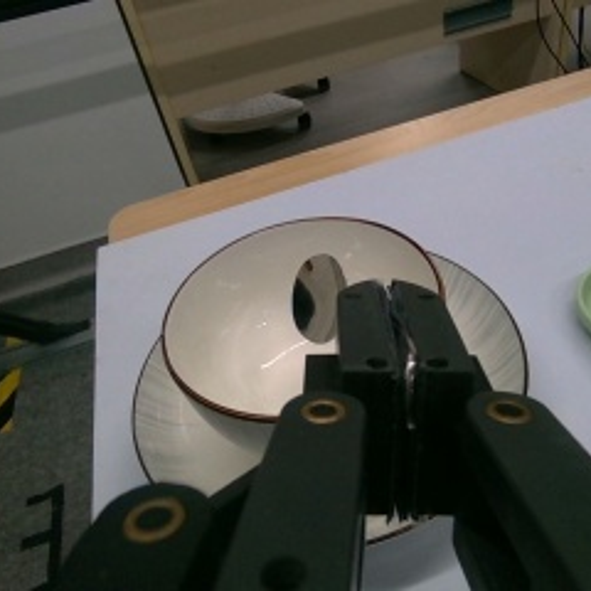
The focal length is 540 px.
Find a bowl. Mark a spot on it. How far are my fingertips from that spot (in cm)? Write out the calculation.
Where the fingertips would meet: pixel (376, 331), depth: about 11.4 cm
Bowl: pixel (252, 313), depth: about 25.0 cm
Forward = object depth - fingertip depth = 25.0 - 11.4 = 13.6 cm
Right of the fingertips: about -4.6 cm
Down from the fingertips: about 0.1 cm
Straight-line distance = sqrt(forward^2 + right^2 + down^2) = sqrt(13.6^2 + (-4.6)^2 + 0.1^2) = 14.4 cm
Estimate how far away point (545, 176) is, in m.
0.386
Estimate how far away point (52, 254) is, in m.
1.345
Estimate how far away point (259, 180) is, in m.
0.481
